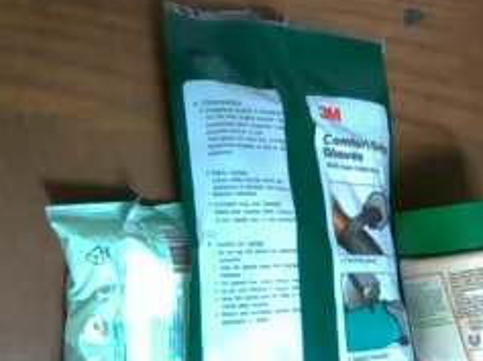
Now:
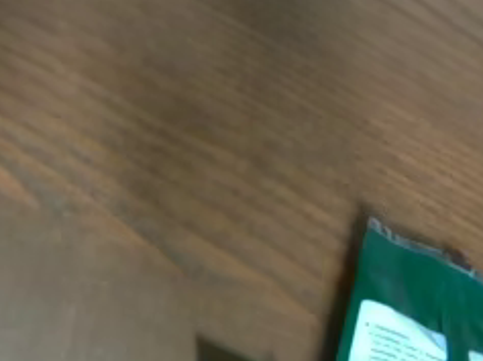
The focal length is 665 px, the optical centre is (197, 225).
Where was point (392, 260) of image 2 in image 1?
[201, 36]
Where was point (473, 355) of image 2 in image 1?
[311, 99]
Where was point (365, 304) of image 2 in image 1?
[187, 86]
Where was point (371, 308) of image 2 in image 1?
[194, 88]
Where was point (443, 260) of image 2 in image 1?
[253, 19]
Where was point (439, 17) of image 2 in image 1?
out of view
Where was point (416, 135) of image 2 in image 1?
out of view
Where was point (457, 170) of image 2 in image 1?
out of view
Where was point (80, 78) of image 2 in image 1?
out of view
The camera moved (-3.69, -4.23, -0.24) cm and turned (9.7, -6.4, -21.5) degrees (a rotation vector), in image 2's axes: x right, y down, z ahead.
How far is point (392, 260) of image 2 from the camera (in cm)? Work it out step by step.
Match in image 1: (201, 36)
Lens distortion: small
With the camera's turn undone = (201, 36) rotated by (-9.7, 6.4, 21.5) degrees = (320, 177)
Parallax in y = 177 - 260 = -83 px
Pixels from centre = 177 - 225 = -48 px
Depth = (focal length * move down - pixels from centre * move ahead) / parallax = (665 * (-4.23) - (-48) * (-0.24)) / (-83) = (-2812.95 - 11.52) / (-83) = -2824.47 / (-83) = 34.0 cm
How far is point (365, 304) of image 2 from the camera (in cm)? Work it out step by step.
Match in image 1: (187, 86)
Lens distortion: small
With the camera's turn undone = (187, 86) rotated by (-9.7, 6.4, 21.5) degrees = (290, 217)
Parallax in y = 217 - 304 = -87 px
Pixels from centre = 217 - 225 = -8 px
Depth = (focal length * move down - pixels from centre * move ahead) / parallax = (665 * (-4.23) - (-8) * (-0.24)) / (-87) = (-2812.95 - 1.92) / (-87) = -2814.87 / (-87) = 32.4 cm
